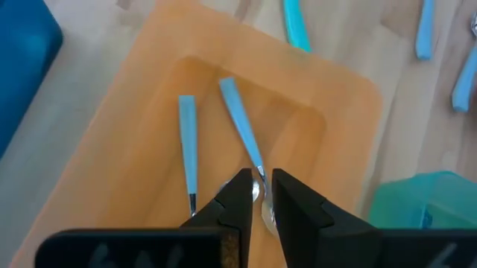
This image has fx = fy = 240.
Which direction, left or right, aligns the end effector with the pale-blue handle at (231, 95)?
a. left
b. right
a
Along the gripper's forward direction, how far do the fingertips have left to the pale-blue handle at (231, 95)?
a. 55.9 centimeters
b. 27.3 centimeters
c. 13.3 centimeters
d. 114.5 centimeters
c
